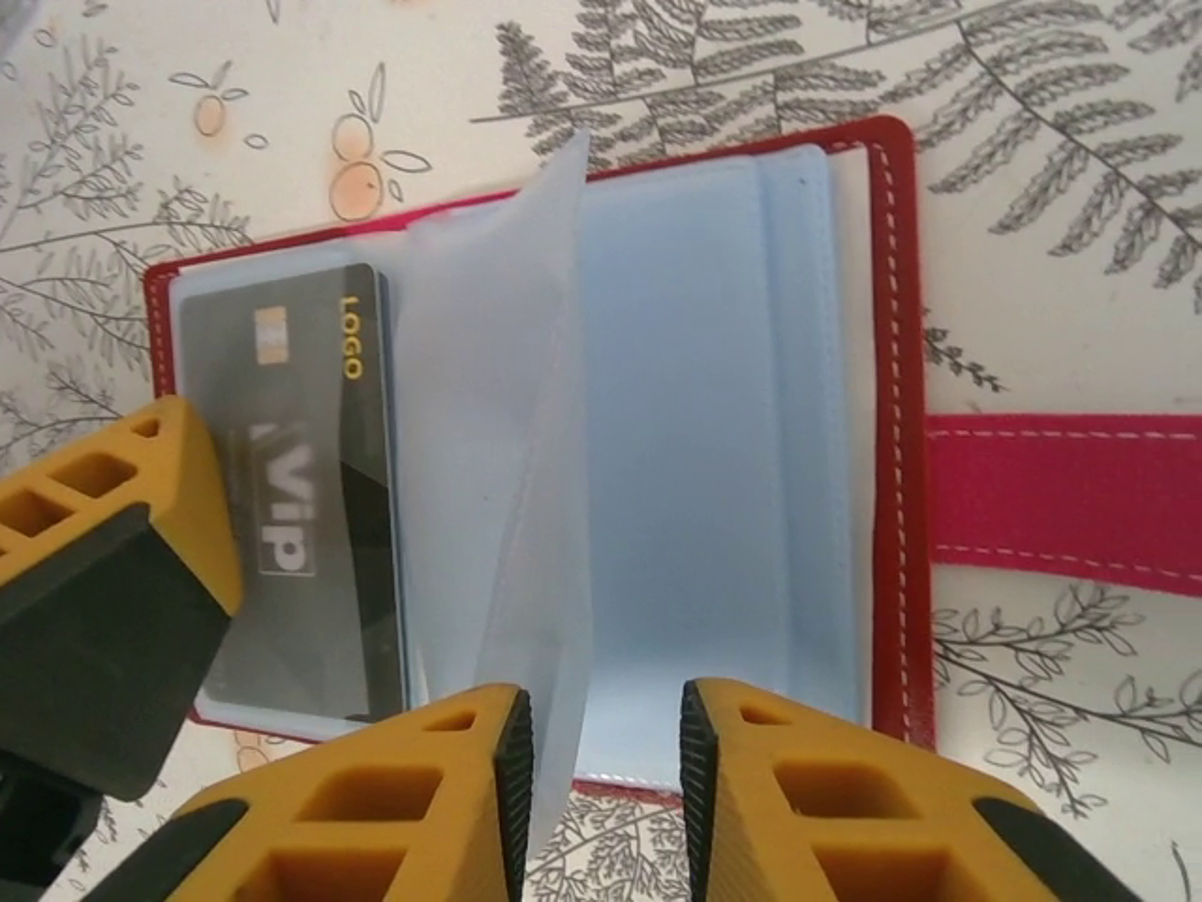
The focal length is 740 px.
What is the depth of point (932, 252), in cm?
10.4
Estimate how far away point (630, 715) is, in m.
0.125
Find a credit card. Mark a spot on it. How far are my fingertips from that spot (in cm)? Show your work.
Where the fingertips would meet: pixel (607, 719), depth ≈ 9.4 cm
Credit card: pixel (282, 367), depth ≈ 14.6 cm
Ahead = object depth - fingertip depth = 14.6 - 9.4 = 5.2 cm
Right of the fingertips ≈ -6.4 cm
Down from the fingertips ≈ -5.0 cm
Distance = √(ahead² + right² + down²) = √(5.2² + (-6.4)² + (-5.0)²) = 9.6 cm
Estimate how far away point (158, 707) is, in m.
0.128
